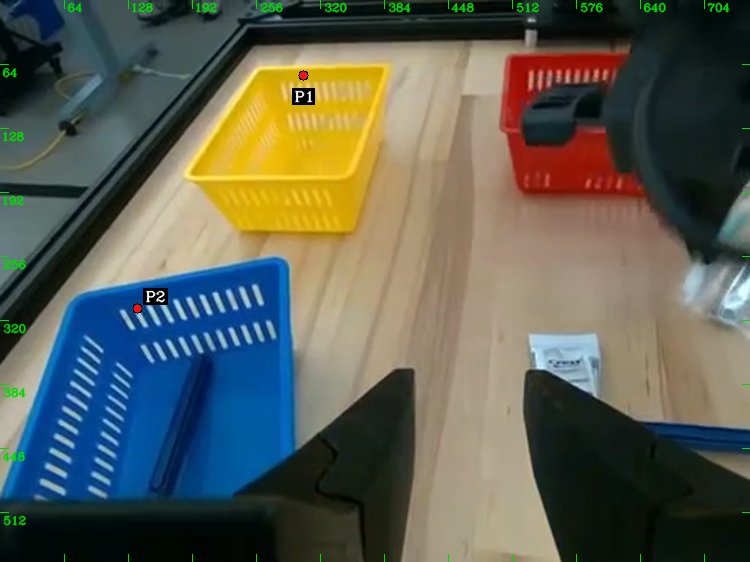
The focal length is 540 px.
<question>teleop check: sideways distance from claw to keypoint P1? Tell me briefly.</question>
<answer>That's 10.8 centimeters to the left.</answer>
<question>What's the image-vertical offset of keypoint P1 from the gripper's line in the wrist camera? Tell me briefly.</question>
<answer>Just 8.1 centimeters up.</answer>
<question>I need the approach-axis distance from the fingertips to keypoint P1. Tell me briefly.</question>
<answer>Approx. 37.2 centimeters.</answer>
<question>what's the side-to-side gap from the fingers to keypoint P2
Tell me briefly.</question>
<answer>16.1 centimeters to the left, more or less.</answer>
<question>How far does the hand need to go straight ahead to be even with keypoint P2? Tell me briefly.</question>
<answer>Roughly 16.6 centimeters ahead of the tips.</answer>
